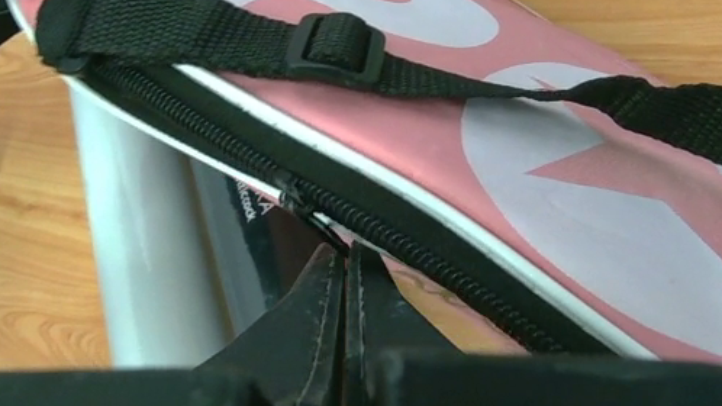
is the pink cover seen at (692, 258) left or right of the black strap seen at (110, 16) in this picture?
right
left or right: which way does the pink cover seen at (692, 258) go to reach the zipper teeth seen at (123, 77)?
left
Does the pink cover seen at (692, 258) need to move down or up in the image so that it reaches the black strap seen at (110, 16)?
up
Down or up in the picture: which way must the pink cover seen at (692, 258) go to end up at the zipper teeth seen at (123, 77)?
up
